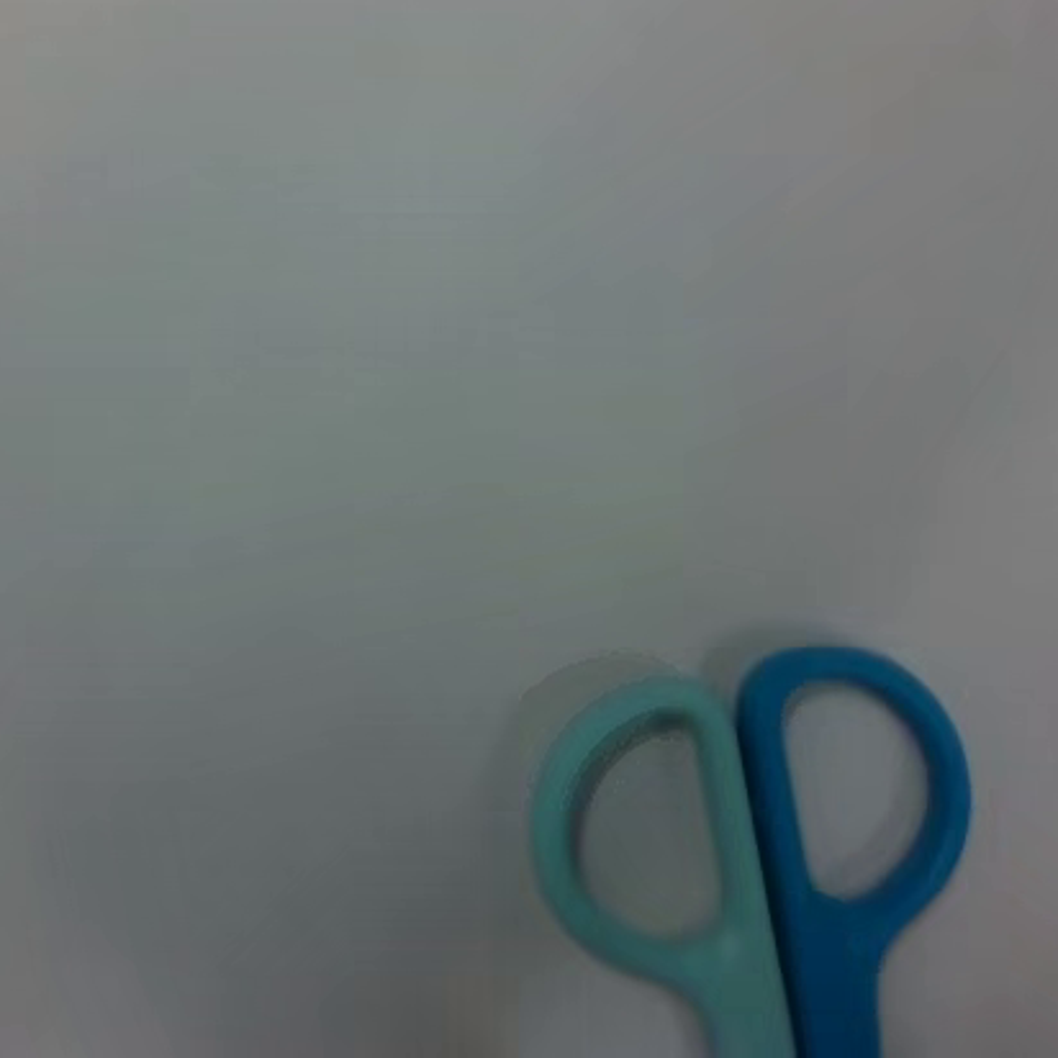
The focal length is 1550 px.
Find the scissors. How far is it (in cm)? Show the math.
Pixel: (779, 974)
Endpoints: (532, 852), (959, 852)
Apparent size = 959 - 532 = 427 px
True size: about 5.1 cm
Distance = focal length * true size / apparent size = 1550 * 5.1 / 427 = 18.5 cm
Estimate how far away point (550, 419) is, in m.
0.189
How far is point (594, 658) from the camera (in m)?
0.188
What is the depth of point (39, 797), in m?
0.184
